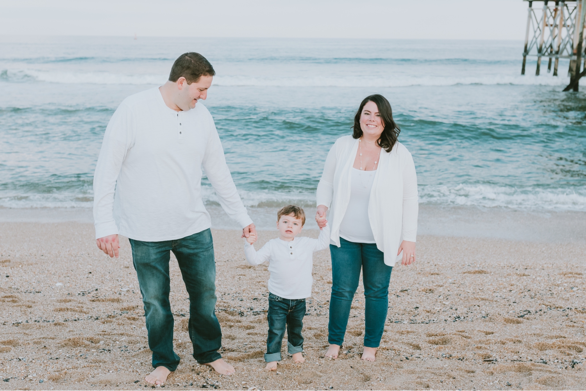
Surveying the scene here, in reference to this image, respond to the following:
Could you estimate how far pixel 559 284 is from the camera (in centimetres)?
451

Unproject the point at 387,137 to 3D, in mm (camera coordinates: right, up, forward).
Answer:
(574, 355, 2889)

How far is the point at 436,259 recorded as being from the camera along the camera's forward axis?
5.39m

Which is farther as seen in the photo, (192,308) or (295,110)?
(295,110)

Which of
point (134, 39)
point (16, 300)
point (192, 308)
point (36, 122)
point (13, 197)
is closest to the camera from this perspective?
point (192, 308)

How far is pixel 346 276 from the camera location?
2.99 metres

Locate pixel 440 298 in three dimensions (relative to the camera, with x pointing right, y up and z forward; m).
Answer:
(1.32, -0.92, 4.25)

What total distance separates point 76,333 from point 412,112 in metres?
14.5

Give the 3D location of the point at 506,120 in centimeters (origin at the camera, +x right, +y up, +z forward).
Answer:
(684, 239, 1518)

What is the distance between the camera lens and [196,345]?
9.39 ft

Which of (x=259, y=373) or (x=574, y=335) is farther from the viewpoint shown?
(x=574, y=335)

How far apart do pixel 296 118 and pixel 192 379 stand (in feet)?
42.3

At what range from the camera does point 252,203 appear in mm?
7887

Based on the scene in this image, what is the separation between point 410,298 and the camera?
14.1 feet

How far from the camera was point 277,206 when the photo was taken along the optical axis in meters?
7.80

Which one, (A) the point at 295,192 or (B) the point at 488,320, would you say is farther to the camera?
(A) the point at 295,192

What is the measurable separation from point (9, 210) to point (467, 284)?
21.9ft

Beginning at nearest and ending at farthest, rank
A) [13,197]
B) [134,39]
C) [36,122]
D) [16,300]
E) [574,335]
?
[574,335] < [16,300] < [13,197] < [36,122] < [134,39]

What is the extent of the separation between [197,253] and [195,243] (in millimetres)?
64

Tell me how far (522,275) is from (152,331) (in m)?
3.77

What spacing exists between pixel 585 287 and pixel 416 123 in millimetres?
10761

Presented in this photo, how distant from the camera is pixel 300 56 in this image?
37.0 meters

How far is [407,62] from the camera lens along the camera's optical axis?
34406 millimetres
